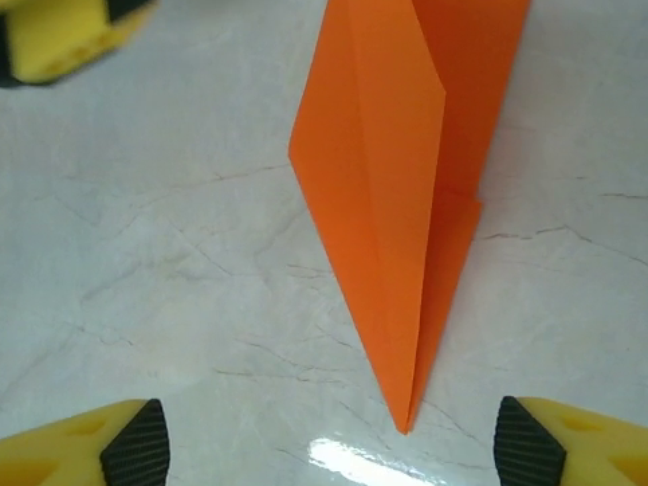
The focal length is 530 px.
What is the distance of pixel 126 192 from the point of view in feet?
1.05

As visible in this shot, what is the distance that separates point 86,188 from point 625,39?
31.2 cm

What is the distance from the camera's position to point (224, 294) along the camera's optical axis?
27.0 centimetres

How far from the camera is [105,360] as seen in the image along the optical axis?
323 millimetres

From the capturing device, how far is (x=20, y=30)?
0.18 metres

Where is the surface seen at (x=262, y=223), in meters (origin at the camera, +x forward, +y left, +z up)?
(0.259, 0.030, 0.010)

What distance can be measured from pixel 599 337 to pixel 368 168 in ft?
0.34

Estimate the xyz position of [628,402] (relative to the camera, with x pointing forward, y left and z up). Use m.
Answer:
(0.168, -0.097, -0.051)

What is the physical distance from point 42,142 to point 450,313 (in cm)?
32.8

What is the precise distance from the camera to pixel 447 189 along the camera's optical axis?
8.07 inches

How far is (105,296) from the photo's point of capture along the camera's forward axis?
0.33 meters

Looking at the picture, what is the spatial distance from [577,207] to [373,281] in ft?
0.27

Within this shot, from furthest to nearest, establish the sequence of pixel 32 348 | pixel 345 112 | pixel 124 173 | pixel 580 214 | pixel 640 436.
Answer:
pixel 32 348
pixel 124 173
pixel 345 112
pixel 580 214
pixel 640 436

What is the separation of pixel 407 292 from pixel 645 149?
9.6cm

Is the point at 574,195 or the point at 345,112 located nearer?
the point at 574,195

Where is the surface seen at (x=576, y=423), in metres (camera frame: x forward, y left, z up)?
(0.079, -0.037, -0.027)

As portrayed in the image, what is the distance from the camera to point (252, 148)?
26.5cm

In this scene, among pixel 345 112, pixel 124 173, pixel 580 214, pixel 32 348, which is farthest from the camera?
pixel 32 348

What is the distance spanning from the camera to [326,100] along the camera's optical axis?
241mm

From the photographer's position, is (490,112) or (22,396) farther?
(22,396)

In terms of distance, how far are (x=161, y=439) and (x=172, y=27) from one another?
27.4 centimetres

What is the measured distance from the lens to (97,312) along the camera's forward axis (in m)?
0.33

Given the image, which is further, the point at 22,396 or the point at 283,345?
the point at 22,396
